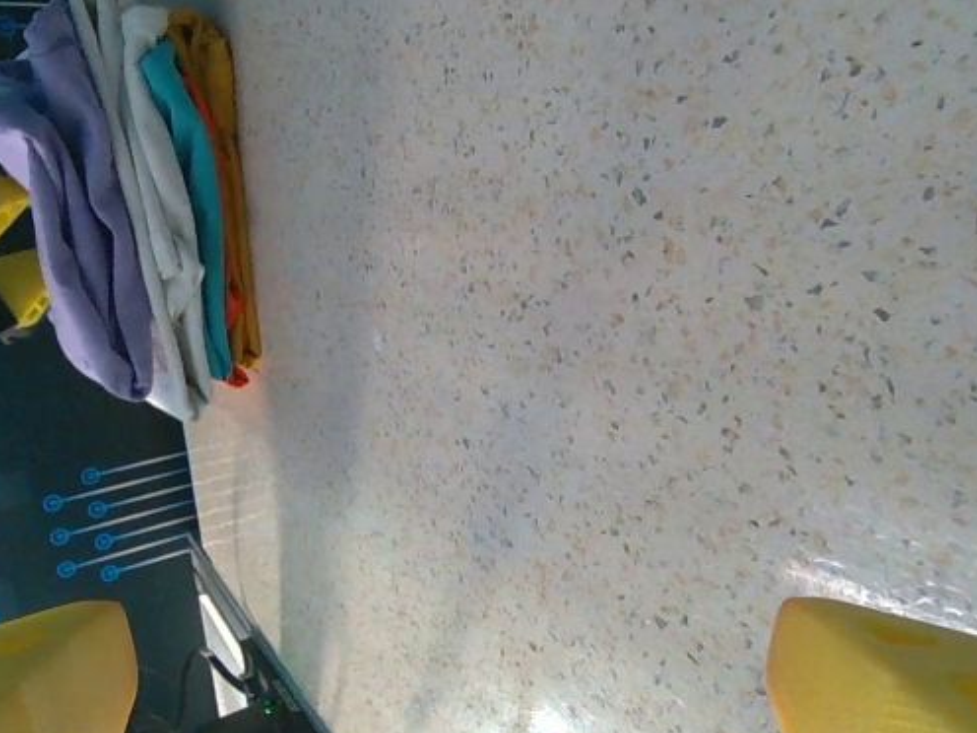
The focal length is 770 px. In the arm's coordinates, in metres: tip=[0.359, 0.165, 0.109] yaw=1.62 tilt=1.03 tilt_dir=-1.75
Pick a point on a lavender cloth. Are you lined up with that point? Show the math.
Lavender cloth: pixel (38, 119)
Where the gripper would land if lowered vertically: (902, 460)
Error right in the picture ≈ -0.378 m
Error up in the picture ≈ 0.073 m
Picture right, in the arm's axes = (cos(yaw), sin(yaw)) = (cos(1.62), sin(1.62)) = (-0.049, 0.999)
Picture up, in the arm's axes = (-sin(yaw), cos(yaw)) = (-0.999, -0.049)
Move = error right × picture right + error up × picture up = -0.378 × (-0.049, 0.999) + 0.073 × (-0.999, -0.049) = (-0.054, -0.381) m
Goal = tip + move = (0.359, 0.165) + (-0.054, -0.381) = (0.305, -0.216) m
Distance to move = √((-0.054)² + (-0.381)²) = 0.385 m
Lined up (within 0.02 m)? 0.385 ≥ 0.02, so no
